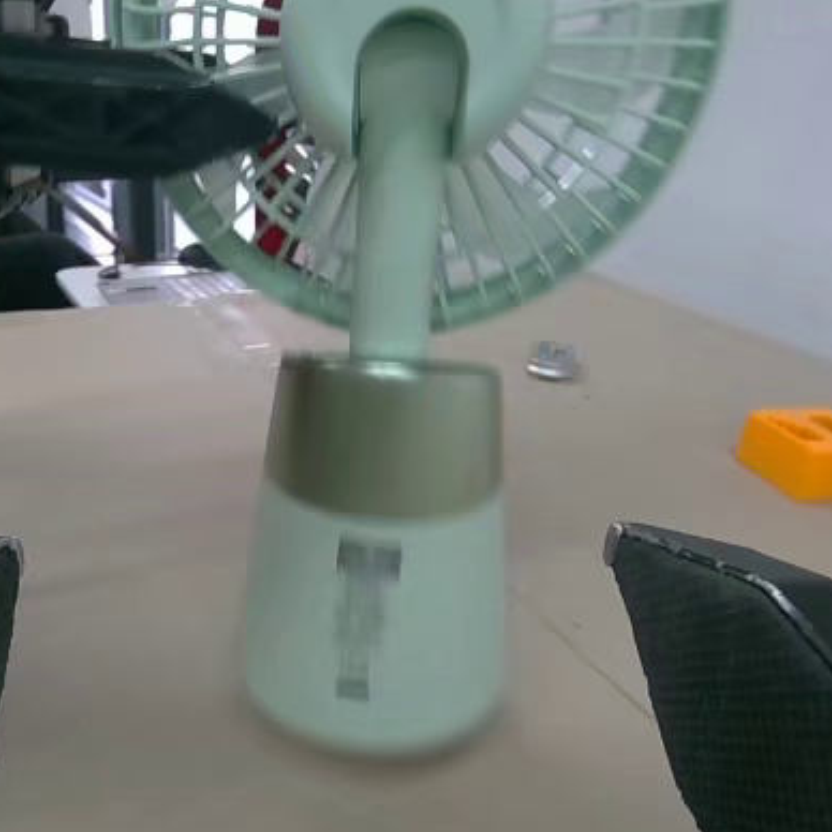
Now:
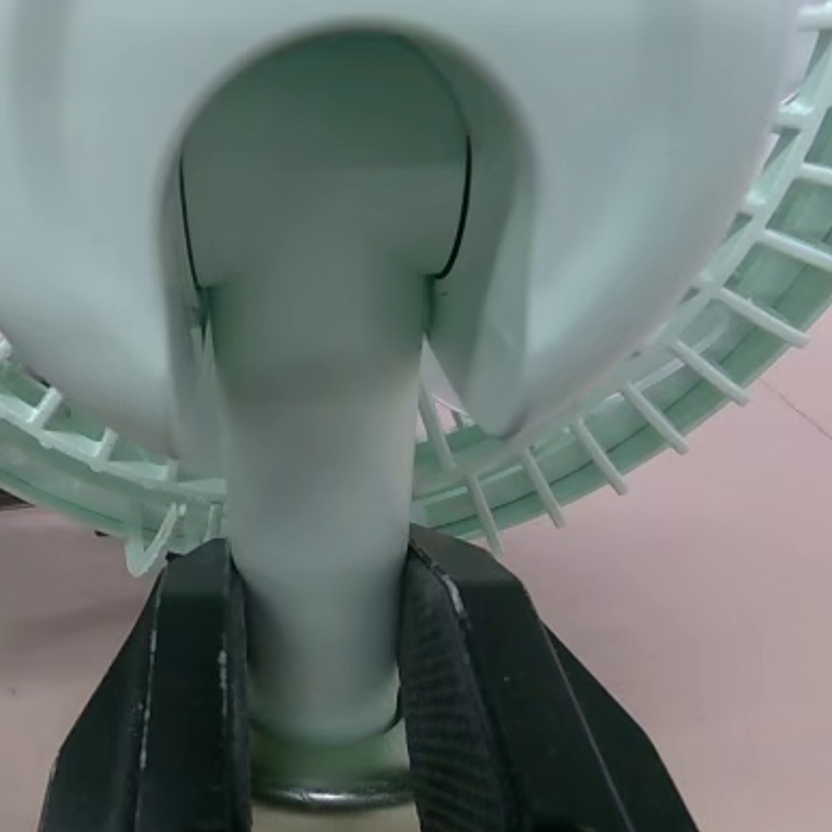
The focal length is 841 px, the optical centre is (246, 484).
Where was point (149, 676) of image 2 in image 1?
on the gripper
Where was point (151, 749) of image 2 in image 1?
on the gripper
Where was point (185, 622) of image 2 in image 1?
on the gripper
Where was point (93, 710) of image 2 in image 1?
on the gripper
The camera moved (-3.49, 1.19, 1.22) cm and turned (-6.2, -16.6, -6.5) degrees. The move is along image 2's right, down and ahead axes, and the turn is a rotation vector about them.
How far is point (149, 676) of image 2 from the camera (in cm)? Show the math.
Same point in image 1: it moves with the camera, so can't triangulate
Depth ≈ 6.8 cm
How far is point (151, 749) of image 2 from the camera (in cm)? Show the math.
Same point in image 1: it moves with the camera, so can't triangulate
Depth ≈ 6.2 cm
